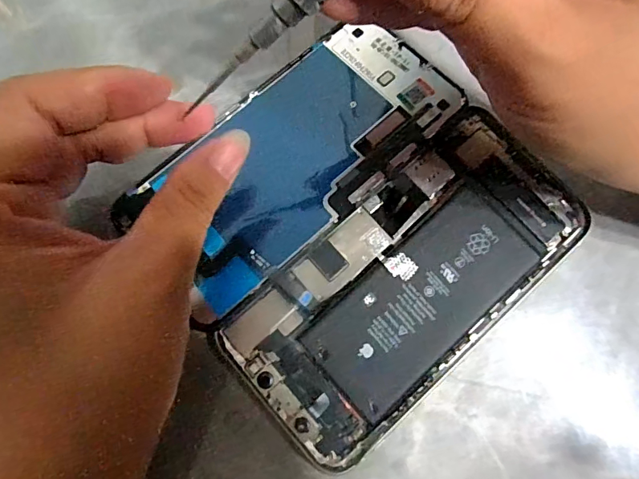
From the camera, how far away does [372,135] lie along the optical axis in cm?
19.0

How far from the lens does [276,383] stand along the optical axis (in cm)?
17.6

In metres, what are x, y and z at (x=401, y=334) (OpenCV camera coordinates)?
(0.032, 0.037, 0.180)

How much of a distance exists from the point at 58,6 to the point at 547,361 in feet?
0.881

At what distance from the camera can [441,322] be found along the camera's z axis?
182mm

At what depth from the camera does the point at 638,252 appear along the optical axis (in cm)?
19.5

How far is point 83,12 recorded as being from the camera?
0.675 feet

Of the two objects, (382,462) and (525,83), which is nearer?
(525,83)

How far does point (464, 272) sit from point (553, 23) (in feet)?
0.335

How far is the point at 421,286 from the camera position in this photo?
0.603 feet

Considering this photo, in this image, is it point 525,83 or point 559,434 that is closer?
point 525,83

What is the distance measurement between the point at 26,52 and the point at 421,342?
0.709 ft

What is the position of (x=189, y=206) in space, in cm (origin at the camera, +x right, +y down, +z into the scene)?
(-3.9, -1.0, 13.3)

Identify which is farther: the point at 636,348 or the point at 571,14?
the point at 636,348

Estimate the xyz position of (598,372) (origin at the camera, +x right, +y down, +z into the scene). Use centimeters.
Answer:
(11.1, 5.3, 18.7)

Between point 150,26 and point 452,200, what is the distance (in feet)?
0.520

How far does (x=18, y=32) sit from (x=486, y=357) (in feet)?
0.827

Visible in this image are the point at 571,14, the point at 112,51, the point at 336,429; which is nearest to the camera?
the point at 571,14

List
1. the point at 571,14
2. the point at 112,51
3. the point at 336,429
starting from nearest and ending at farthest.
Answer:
1. the point at 571,14
2. the point at 336,429
3. the point at 112,51

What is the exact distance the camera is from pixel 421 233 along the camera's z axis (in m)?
0.188

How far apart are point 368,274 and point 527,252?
0.067 meters

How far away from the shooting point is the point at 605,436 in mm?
183

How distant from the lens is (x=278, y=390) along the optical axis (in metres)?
0.177
